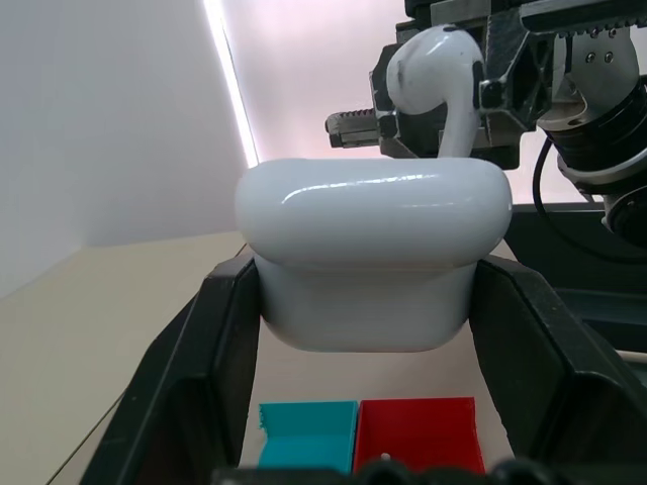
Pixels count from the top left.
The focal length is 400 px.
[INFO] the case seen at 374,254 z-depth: 7 centimeters
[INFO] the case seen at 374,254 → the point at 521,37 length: 6 centimeters
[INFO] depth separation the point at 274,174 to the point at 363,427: 18 centimeters
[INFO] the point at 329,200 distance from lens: 7 centimeters
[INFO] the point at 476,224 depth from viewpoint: 7 centimeters
